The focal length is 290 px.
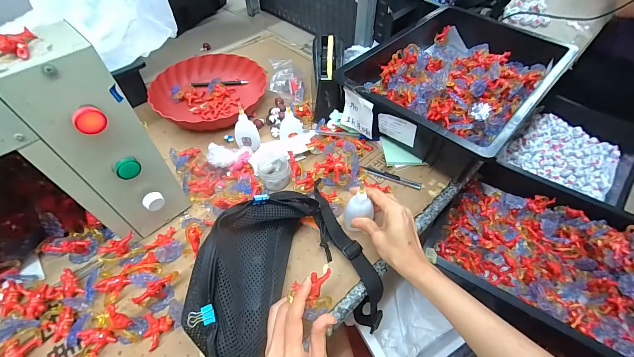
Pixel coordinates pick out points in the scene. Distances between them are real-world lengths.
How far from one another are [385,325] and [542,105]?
3.155 ft

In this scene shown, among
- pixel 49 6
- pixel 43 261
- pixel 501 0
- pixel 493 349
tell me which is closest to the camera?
pixel 493 349

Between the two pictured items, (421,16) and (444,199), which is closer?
(444,199)

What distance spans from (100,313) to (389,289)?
1.671 feet

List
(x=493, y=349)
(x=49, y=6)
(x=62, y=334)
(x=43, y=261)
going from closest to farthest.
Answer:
(x=493, y=349) < (x=62, y=334) < (x=43, y=261) < (x=49, y=6)

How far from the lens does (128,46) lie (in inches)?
22.57

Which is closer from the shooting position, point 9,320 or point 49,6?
point 9,320

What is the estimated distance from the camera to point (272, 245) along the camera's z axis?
389mm

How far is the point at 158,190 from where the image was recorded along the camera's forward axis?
0.435 meters

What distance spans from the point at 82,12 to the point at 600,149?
1.461 m

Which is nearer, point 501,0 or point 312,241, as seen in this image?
point 312,241

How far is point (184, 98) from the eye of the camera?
26.31 inches

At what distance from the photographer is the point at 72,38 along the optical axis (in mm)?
285

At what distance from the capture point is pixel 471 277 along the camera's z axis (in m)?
0.478

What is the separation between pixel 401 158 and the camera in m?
0.536

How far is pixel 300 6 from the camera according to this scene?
85.2cm

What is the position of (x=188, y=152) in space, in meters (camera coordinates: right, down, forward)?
(-0.246, -0.050, 0.556)

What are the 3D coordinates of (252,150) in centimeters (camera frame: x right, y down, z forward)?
(-12.4, -5.4, 55.7)

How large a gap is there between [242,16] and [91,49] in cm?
84.1

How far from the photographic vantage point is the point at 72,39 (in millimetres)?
285

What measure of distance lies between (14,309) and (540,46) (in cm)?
104.8

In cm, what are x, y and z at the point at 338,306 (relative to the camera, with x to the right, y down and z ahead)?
(3.0, 17.6, 40.2)

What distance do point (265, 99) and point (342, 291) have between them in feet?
1.491
